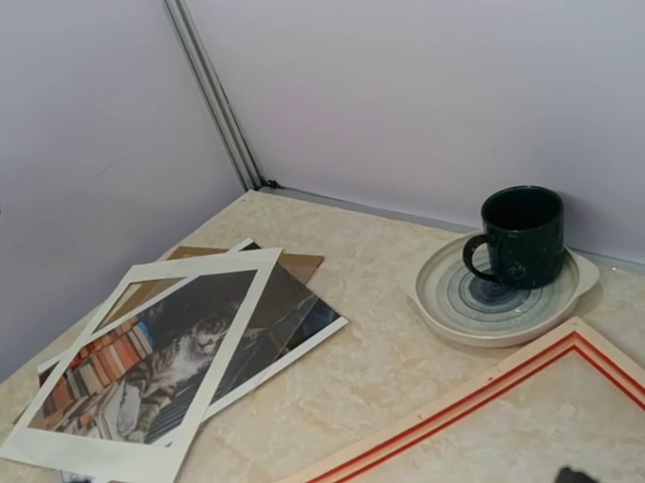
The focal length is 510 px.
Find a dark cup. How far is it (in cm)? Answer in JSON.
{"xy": [522, 216], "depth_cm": 56.3}
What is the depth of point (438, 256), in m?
0.63
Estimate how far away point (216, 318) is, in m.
0.70
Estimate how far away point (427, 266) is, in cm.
61.8
